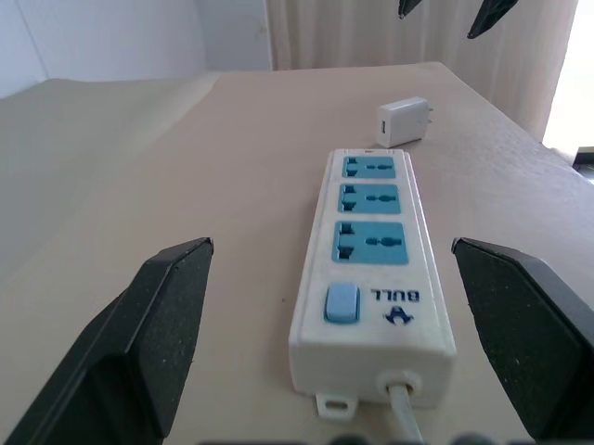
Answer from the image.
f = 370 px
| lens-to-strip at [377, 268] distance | 15 cm |
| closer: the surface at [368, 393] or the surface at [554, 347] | the surface at [554, 347] |
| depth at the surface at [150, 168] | 35 cm |
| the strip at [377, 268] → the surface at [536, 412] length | 8 cm |
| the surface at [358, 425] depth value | 13 cm |
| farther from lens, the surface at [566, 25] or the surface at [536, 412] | the surface at [566, 25] |
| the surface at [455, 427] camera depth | 13 cm |
